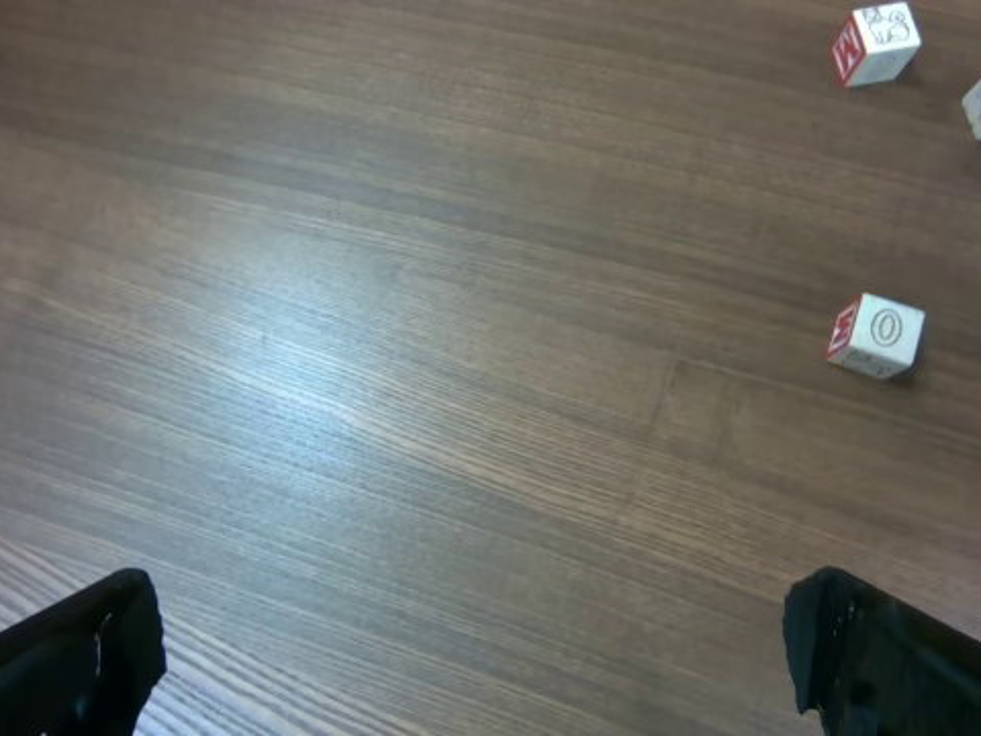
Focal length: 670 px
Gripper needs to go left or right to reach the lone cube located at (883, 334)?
Right
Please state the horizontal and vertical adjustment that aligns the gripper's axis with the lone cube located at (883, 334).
200 mm right / 57 mm down
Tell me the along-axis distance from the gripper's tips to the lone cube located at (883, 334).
235 mm
